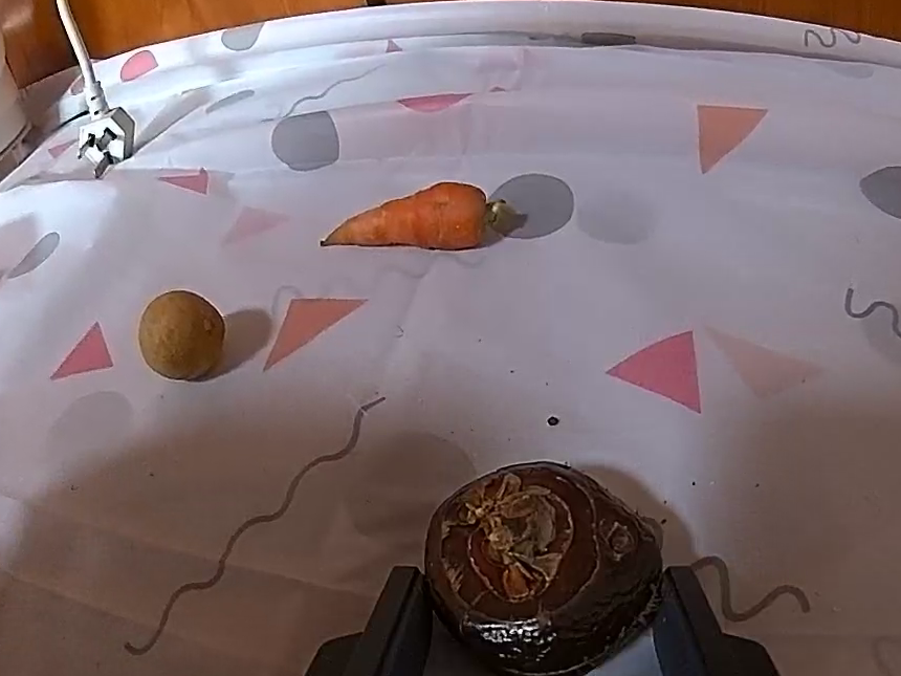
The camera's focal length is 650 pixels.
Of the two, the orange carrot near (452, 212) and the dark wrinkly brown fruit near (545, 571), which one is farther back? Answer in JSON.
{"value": "orange carrot"}

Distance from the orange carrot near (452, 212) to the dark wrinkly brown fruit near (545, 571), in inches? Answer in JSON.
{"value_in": 4.9}

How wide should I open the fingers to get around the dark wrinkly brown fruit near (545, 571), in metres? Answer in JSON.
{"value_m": 0.042}

